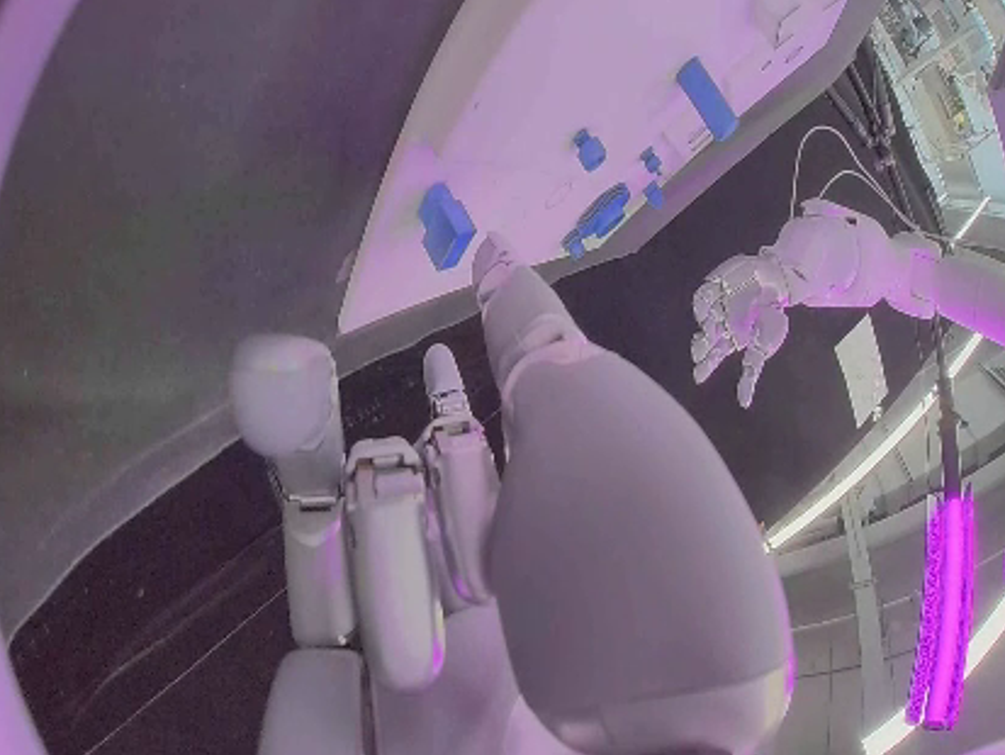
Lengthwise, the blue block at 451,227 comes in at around 0.030 meters.
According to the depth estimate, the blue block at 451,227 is 0.122 meters from the camera.
